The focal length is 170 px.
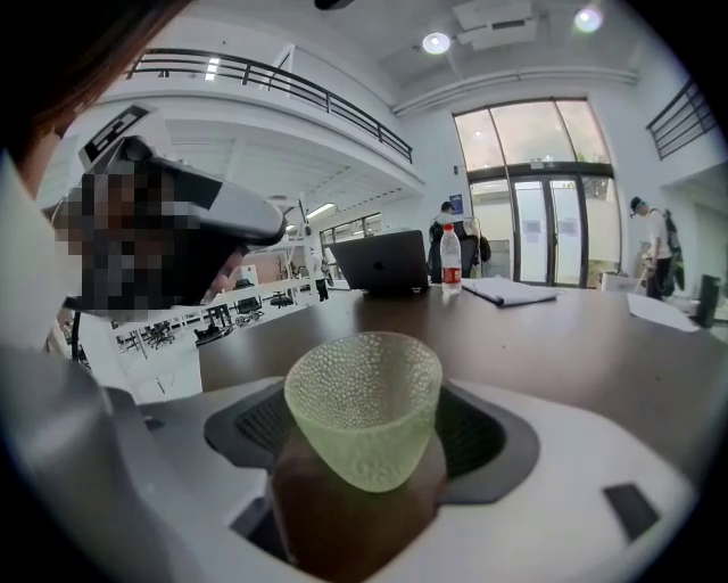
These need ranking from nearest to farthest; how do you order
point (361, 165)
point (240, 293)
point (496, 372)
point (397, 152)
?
point (496, 372) → point (240, 293) → point (361, 165) → point (397, 152)

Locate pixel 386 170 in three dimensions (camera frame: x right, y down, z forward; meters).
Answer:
(0.339, -2.073, 2.491)

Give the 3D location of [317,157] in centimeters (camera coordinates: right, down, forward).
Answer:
(-74.3, -211.5, 219.3)

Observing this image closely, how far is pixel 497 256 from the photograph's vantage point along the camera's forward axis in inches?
120.60

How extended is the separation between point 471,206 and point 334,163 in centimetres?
287.4

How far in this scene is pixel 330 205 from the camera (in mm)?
3610

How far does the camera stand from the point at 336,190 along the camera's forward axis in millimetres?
3396

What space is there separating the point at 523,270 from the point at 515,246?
1.778 feet

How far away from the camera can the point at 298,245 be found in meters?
1.663

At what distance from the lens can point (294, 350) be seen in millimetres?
298

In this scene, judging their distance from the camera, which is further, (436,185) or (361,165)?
(436,185)

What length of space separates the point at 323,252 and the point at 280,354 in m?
5.648

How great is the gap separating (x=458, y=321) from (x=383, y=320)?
6.50 inches

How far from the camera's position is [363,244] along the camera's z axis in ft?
1.653

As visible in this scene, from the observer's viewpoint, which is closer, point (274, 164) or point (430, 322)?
point (430, 322)

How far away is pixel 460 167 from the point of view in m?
2.926

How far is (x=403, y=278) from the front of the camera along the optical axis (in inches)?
22.24
